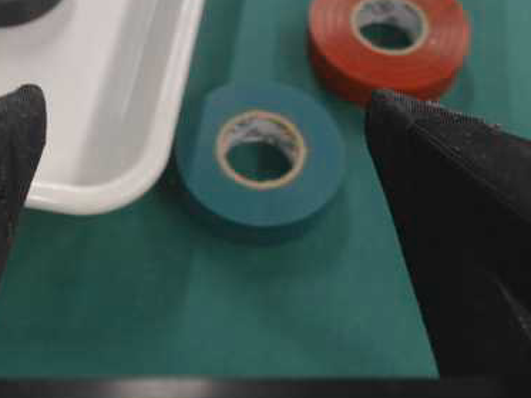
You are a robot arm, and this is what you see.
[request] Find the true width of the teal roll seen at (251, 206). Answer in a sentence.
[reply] From the image, the width of the teal roll seen at (251, 206) is estimated at 6.7 cm.
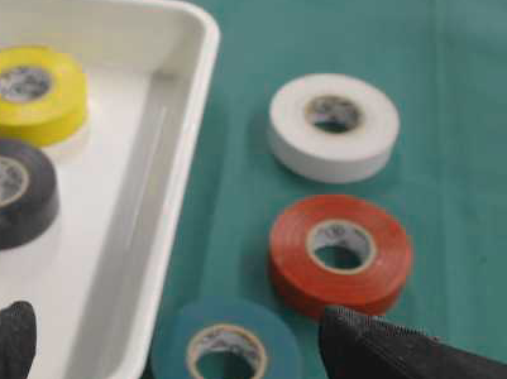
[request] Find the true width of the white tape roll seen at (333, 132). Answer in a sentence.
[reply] From the image, the width of the white tape roll seen at (333, 132) is estimated at 7.5 cm.
